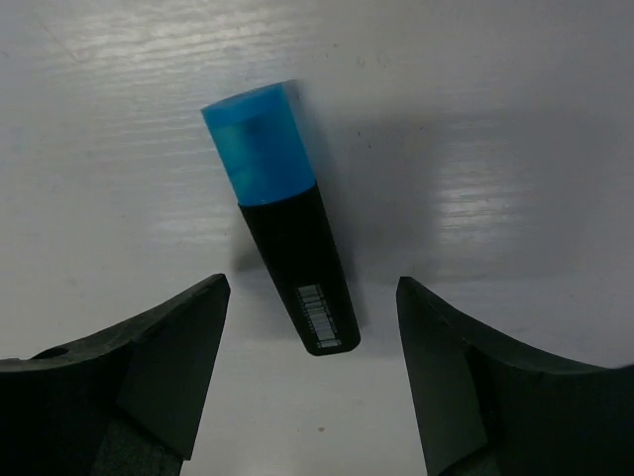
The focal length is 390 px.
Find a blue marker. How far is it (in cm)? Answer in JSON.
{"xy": [252, 124], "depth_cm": 11.5}
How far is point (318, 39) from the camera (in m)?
0.116
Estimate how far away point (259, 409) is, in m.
0.198
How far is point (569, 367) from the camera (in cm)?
6.6
